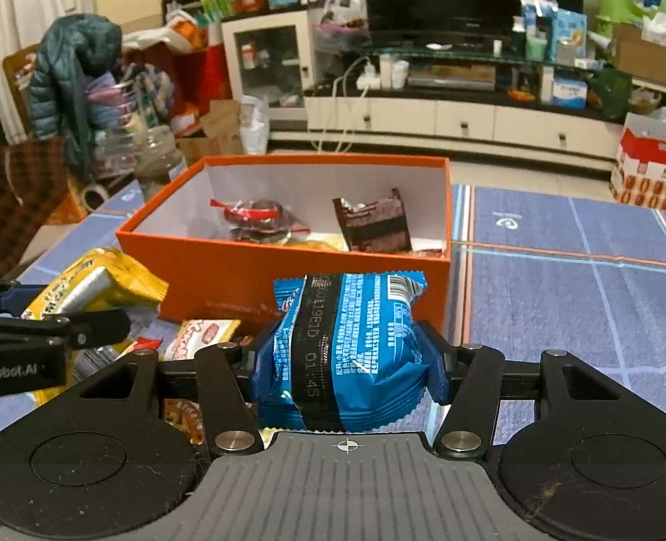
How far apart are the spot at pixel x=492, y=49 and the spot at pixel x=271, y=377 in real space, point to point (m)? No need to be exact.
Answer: 1.66
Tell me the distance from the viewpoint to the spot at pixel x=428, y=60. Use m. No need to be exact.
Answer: 1.37
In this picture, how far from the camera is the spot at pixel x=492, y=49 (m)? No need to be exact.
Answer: 1.30
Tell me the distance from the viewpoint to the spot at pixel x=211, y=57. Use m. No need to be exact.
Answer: 1.61
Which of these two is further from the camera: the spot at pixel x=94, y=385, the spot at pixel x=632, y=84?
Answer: spot at pixel x=632, y=84
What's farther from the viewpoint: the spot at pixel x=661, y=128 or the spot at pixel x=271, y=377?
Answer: spot at pixel x=661, y=128
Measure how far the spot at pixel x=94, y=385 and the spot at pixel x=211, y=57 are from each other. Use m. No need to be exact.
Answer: 1.95
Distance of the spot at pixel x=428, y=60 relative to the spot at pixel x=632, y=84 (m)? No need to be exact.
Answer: 0.84
